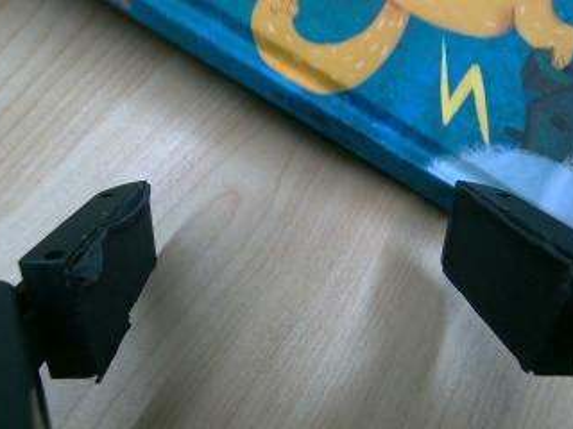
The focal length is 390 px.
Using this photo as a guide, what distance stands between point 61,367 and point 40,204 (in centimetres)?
5.8

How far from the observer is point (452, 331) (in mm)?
105

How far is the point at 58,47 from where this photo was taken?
0.130m

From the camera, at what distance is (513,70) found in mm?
105

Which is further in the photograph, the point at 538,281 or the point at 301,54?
the point at 301,54

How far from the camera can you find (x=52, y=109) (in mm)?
120

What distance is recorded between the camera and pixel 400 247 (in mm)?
113

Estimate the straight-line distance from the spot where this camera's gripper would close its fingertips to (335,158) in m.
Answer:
0.025

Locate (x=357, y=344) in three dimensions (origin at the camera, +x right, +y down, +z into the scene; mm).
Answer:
(18, 34, 101)

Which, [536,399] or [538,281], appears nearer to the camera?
[538,281]

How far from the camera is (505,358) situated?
4.06 inches

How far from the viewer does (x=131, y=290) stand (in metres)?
0.081

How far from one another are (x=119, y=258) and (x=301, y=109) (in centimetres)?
7.0

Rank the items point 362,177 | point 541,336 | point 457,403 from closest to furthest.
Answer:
point 541,336 < point 457,403 < point 362,177

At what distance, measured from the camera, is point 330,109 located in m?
0.101

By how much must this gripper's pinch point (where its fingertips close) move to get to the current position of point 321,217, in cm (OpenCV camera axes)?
(0.4, -0.1, 0.3)

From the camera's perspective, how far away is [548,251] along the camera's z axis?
6.4cm

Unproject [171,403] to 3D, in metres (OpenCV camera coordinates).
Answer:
(-0.027, 0.045, 0.091)

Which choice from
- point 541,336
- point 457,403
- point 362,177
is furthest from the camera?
point 362,177

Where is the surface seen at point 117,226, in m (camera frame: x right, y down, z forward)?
(-0.033, 0.002, 0.075)

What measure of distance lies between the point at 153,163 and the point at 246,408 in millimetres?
73

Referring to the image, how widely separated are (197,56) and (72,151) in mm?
53

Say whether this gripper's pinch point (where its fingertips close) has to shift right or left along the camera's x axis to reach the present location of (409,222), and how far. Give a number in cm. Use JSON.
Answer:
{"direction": "right", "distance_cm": 3.0}

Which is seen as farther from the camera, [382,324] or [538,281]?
[382,324]

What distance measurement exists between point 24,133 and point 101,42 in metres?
0.043

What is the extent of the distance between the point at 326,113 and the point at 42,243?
0.072 meters

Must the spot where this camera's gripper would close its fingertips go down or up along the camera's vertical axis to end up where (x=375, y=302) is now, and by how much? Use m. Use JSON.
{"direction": "down", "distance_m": 0.022}
